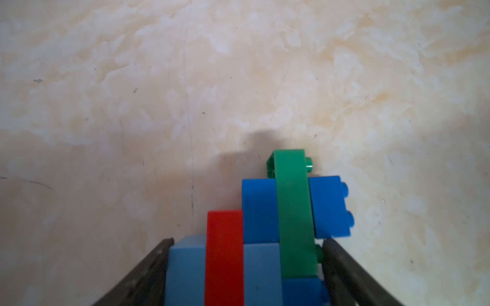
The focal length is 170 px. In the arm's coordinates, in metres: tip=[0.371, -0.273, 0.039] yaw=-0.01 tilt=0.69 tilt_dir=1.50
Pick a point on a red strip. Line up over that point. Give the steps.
Red strip: pixel (224, 252)
Where the gripper would land: (245, 236)
Error right in the picture ≈ -0.011 m
Error up in the picture ≈ 0.004 m
Picture right, in the arm's axes = (cos(yaw), sin(yaw)) = (cos(-0.01), sin(-0.01)) = (1.000, -0.010)
Picture up, in the arm's axes = (-sin(yaw), cos(yaw)) = (0.010, 1.000)
Move = error right * picture right + error up * picture up = -0.011 * (1.000, -0.010) + 0.004 * (0.010, 1.000) = (-0.011, 0.004) m
Target = tip + move = (0.371, -0.273) + (-0.011, 0.004) = (0.360, -0.269) m
Distance to move = sqrt((-0.011)^2 + 0.004^2) = 0.012 m
Lined up already (within 0.02 m)? 0.012 < 0.02, so yes
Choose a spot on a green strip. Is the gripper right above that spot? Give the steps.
Green strip: pixel (291, 206)
Where the gripper would land: (245, 236)
Error right in the picture ≈ 0.022 m
Error up in the picture ≈ 0.022 m
Picture right, in the arm's axes = (cos(yaw), sin(yaw)) = (cos(-0.01), sin(-0.01)) = (1.000, -0.010)
Picture up, in the arm's axes = (-sin(yaw), cos(yaw)) = (0.010, 1.000)
Move = error right * picture right + error up * picture up = 0.022 * (1.000, -0.010) + 0.022 * (0.010, 1.000) = (0.022, 0.022) m
Target = tip + move = (0.371, -0.273) + (0.022, 0.022) = (0.393, -0.251) m
Distance to move = sqrt(0.022^2 + 0.022^2) = 0.031 m
Lined up (within 0.02 m)? 0.031 >= 0.02, so no
